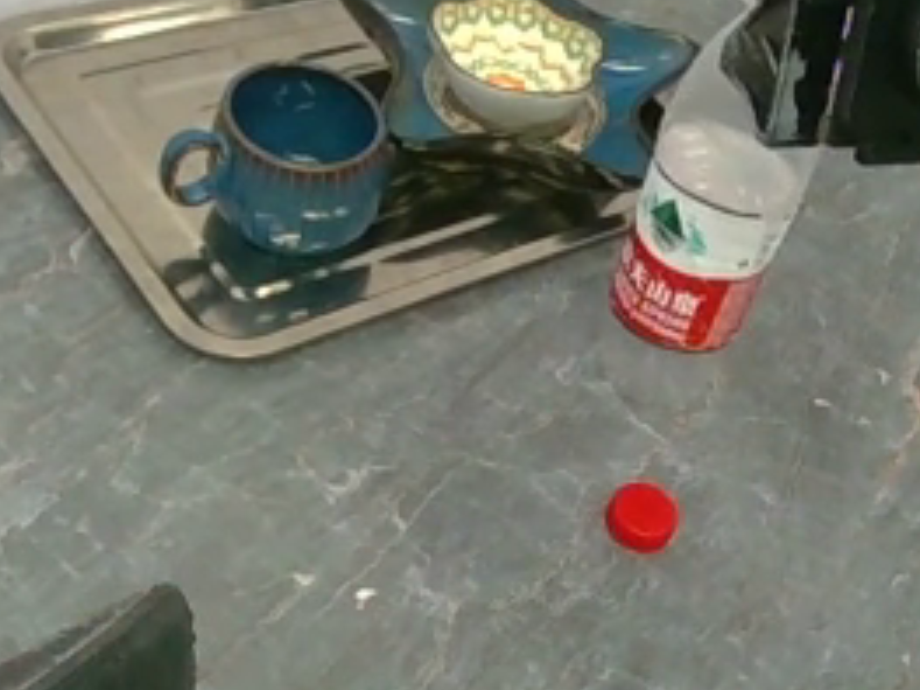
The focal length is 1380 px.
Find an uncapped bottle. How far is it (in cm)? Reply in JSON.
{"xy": [690, 253], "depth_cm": 59.2}
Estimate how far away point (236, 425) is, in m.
0.597
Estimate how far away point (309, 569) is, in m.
0.561
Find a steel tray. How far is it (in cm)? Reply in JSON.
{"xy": [113, 127], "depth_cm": 69.3}
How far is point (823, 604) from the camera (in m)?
0.622
